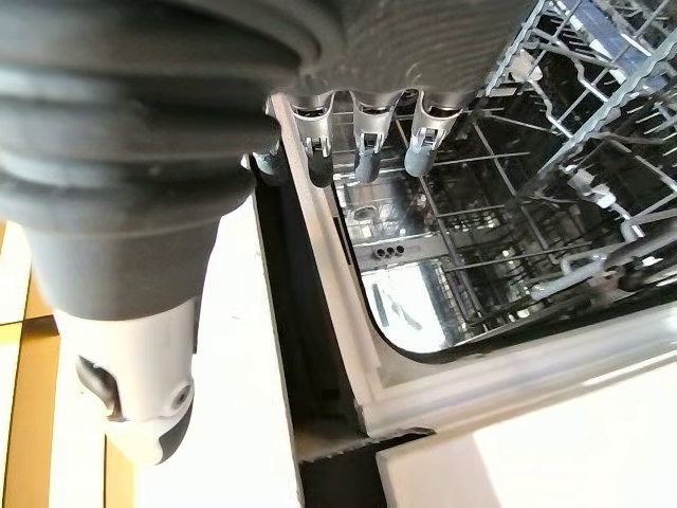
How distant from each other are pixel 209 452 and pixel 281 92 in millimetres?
125

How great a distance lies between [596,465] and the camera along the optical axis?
11.7cm

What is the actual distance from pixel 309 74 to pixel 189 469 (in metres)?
0.138

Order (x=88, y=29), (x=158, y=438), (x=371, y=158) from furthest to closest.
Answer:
(x=371, y=158) → (x=158, y=438) → (x=88, y=29)

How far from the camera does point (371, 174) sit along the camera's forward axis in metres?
0.197

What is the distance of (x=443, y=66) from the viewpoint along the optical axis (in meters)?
0.075

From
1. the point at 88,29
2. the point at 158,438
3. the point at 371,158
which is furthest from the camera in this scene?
the point at 371,158

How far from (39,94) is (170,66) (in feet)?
0.056

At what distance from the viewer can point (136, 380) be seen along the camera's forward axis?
0.217 feet

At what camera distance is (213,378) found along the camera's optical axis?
5.33 inches

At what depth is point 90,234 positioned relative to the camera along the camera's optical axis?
1.89 inches

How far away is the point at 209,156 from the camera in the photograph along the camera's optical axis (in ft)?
0.166

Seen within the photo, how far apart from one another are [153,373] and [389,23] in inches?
3.12

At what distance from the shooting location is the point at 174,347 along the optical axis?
6.6 centimetres

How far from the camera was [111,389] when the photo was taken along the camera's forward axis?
66mm

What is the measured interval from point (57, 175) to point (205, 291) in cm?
10.4

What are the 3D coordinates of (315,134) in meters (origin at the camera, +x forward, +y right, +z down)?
(0.156, -0.003, -0.062)

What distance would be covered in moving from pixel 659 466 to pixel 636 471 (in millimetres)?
10

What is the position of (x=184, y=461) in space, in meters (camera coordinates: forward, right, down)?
(0.131, -0.054, 0.075)

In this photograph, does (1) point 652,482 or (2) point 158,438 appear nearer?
(2) point 158,438

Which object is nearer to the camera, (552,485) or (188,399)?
(188,399)

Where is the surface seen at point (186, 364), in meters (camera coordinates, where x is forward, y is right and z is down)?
(0.071, -0.029, 0.020)

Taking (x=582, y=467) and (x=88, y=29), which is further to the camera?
(x=582, y=467)
